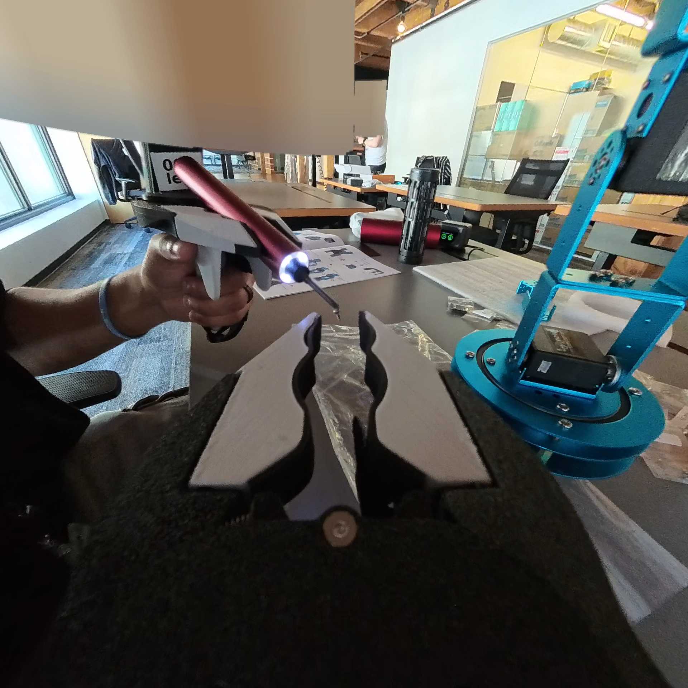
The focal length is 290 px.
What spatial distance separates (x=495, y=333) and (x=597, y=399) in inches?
3.25

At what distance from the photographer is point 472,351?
0.22 m

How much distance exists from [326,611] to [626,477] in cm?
28.6

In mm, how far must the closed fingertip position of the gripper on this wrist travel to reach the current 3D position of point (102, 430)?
414

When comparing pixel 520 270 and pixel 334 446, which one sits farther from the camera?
pixel 520 270

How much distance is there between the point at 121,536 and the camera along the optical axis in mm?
54

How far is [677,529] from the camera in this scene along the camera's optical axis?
7.41 inches

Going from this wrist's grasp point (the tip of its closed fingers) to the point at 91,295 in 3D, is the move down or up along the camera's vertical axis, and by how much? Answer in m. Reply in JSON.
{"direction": "up", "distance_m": 0.035}

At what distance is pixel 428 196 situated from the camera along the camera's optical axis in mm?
570

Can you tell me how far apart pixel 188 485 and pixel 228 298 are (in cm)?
21.7

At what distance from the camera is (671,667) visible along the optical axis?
5.32 inches

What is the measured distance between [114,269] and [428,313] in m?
3.16

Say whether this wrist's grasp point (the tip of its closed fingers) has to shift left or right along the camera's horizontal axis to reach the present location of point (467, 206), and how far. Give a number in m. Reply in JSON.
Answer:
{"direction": "right", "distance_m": 0.687}

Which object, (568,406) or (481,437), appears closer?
(481,437)

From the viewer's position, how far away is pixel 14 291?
30.5 cm

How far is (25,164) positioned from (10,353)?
440.7cm

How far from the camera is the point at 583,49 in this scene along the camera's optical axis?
131.80 inches

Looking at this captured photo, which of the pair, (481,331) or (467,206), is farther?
(467,206)

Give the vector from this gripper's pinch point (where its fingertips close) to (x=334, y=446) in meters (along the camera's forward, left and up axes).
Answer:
(0.078, 0.007, -0.097)

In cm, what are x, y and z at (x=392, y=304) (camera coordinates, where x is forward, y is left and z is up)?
(46.1, -7.8, 6.3)

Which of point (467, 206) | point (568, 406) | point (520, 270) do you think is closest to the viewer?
point (568, 406)

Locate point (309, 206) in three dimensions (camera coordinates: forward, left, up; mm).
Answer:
(1247, 151, 594)

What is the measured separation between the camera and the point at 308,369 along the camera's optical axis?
10.1 centimetres

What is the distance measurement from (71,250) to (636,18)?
6.22 metres

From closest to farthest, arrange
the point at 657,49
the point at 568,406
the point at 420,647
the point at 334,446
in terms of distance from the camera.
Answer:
the point at 420,647
the point at 657,49
the point at 568,406
the point at 334,446

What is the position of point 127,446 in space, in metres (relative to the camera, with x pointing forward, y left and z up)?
(0.370, 0.278, -0.132)

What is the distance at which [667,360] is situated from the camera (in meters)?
0.35
